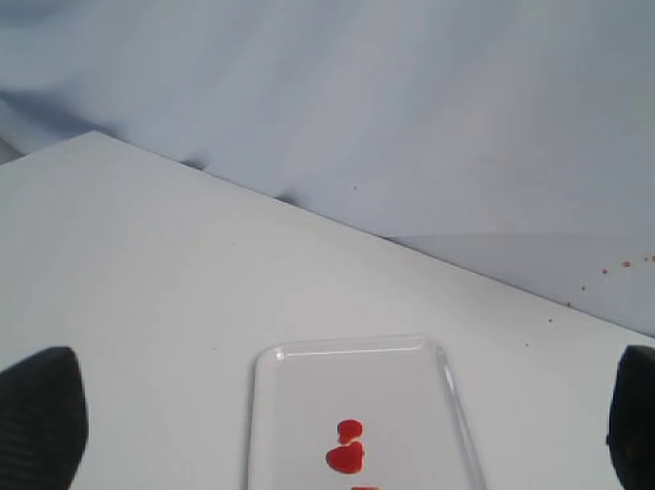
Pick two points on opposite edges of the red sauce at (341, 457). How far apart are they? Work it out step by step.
Real span ~ 3.1 cm
Endpoints: (326, 457), (362, 457)
Apparent span = 362 - 326 = 36 px
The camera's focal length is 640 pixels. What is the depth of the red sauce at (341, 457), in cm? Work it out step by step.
Depth = focal length * real span / apparent span = 640 * 3.1 / 36 = 55.1 cm
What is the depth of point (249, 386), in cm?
62.8
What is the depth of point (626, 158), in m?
0.60
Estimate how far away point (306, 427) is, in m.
0.58
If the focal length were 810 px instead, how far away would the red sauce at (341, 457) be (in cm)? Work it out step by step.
Depth = focal length * real span / apparent span = 810 * 3.1 / 36 = 69.8 cm
